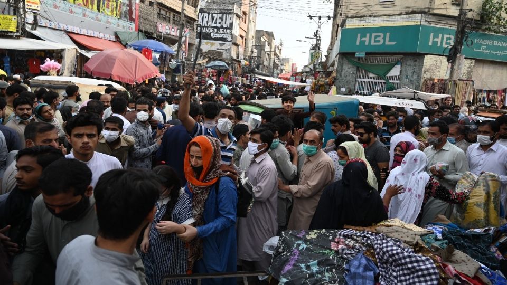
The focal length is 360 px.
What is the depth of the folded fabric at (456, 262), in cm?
260.5
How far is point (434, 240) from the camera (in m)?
2.830
